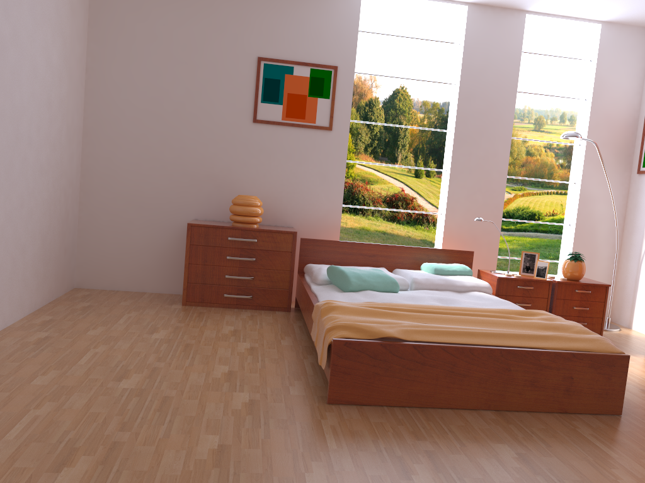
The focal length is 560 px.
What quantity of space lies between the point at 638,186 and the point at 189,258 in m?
3.83

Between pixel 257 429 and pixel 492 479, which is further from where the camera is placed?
pixel 257 429

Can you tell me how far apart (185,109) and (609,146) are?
363 centimetres

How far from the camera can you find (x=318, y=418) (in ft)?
7.61

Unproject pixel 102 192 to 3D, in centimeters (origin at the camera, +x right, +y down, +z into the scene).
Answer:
(-173, -39, 440)

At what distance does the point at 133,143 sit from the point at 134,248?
0.83m

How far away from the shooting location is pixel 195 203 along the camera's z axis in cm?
450

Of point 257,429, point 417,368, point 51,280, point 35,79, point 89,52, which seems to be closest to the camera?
point 257,429

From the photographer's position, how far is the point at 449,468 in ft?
6.52

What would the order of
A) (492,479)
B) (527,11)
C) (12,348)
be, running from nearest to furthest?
(492,479), (12,348), (527,11)

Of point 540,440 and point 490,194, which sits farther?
point 490,194

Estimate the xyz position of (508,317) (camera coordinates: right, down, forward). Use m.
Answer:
(1.02, 0.42, 3.08)

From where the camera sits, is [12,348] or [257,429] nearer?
[257,429]

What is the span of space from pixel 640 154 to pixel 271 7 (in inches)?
132

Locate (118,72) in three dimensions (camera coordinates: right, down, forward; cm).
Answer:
(-158, -132, 433)

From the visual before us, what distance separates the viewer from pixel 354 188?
6.76 meters

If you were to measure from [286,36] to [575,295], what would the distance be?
3.02 m

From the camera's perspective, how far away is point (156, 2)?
14.1 ft

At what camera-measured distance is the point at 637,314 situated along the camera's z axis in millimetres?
4722

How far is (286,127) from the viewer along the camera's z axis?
4.53 meters

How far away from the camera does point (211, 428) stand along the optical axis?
214cm

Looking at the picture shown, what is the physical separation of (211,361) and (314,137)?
2.26 metres

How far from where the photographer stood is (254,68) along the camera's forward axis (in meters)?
4.45
